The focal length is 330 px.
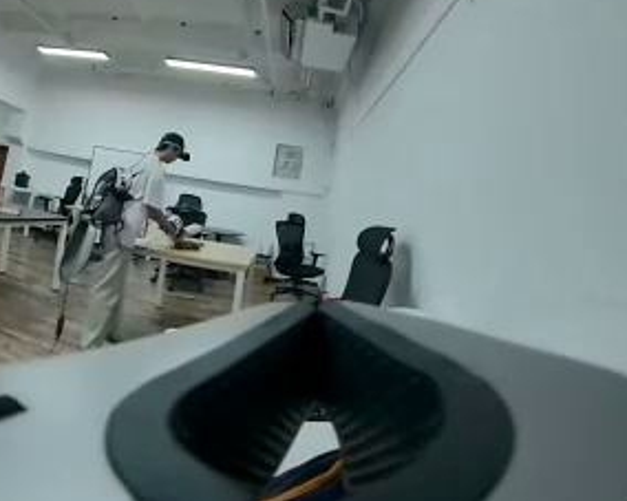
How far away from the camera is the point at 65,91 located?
428.4 cm

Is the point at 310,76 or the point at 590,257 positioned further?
the point at 310,76

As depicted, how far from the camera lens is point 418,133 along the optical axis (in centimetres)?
155.1

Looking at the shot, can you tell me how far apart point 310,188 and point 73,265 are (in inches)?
138.16

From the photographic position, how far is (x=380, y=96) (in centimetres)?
231.0

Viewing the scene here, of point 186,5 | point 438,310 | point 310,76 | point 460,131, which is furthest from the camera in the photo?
point 310,76

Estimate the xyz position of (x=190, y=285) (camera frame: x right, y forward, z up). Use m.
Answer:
(-1.587, 4.376, -0.508)

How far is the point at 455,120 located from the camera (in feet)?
3.739

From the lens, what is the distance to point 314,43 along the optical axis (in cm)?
276.7

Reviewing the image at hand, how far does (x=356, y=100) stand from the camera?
3384 mm

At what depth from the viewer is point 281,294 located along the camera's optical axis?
15.129 feet

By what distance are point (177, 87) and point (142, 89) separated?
23.31 inches

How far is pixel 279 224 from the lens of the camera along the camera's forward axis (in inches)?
179.83

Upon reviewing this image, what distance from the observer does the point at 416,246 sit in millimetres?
1524

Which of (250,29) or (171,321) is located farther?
(250,29)

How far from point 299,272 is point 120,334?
241.0cm

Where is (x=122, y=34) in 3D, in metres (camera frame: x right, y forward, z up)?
(-2.756, 3.573, 2.822)

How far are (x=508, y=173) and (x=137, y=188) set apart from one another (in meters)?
2.152

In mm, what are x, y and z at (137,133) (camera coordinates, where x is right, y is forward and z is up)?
(-2748, 4567, 1659)

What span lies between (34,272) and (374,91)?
413.6cm

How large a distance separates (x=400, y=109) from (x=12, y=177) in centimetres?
652.6

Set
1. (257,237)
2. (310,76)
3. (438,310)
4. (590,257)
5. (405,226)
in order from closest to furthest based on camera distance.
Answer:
(590,257)
(438,310)
(405,226)
(310,76)
(257,237)
